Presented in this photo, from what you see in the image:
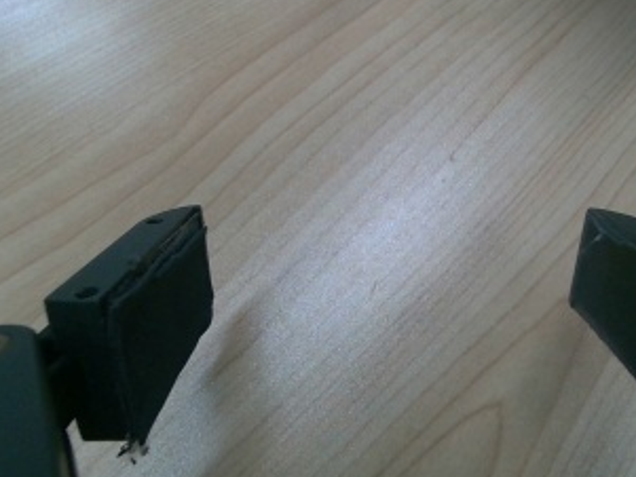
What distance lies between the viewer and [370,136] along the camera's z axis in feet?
0.48

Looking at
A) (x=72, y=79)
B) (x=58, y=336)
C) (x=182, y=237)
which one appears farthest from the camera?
(x=72, y=79)

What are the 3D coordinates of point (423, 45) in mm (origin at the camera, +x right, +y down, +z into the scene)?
(39, -70, 164)

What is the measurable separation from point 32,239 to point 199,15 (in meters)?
0.10

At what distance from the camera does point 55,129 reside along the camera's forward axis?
0.503 feet

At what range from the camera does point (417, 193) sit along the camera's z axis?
13.6 cm

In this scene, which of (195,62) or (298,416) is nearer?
(298,416)

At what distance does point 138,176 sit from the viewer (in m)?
0.14

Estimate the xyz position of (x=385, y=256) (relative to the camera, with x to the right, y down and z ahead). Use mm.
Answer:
(19, 5, 127)

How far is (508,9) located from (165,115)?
0.13 metres

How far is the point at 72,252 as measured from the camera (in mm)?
133

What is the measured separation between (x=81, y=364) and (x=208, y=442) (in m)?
0.05

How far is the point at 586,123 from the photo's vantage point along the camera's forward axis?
0.473ft

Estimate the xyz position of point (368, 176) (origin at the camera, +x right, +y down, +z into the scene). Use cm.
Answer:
(1.6, -1.9, 13.9)

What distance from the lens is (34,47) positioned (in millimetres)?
171

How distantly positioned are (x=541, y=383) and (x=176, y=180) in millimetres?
116

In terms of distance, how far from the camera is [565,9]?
0.17 m

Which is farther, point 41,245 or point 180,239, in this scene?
point 41,245

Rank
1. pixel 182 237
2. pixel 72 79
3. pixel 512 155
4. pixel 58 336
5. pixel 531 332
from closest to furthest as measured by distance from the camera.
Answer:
pixel 58 336 → pixel 182 237 → pixel 531 332 → pixel 512 155 → pixel 72 79

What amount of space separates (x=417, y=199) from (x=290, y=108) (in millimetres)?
53

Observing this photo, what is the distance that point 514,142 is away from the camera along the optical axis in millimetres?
142
